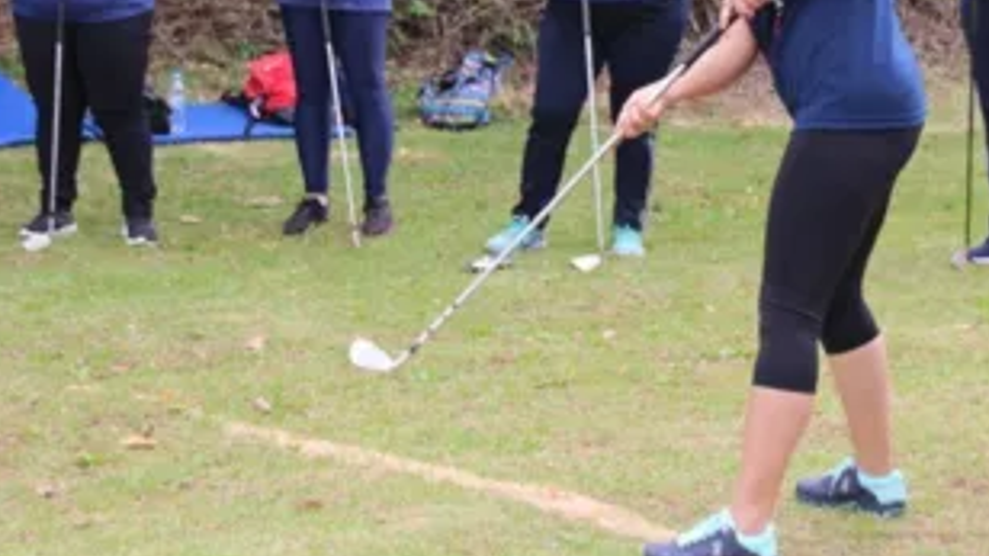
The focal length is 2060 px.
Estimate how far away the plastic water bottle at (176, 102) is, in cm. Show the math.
Edge pixels: (176, 69), (176, 135)
Actual span ~ 32.4 cm
Span in the image = 135 - 69 = 66 px
Distance from the camera = focal length * actual span / span in the image = 2060 * 32.4 / 66 = 1011.3 cm
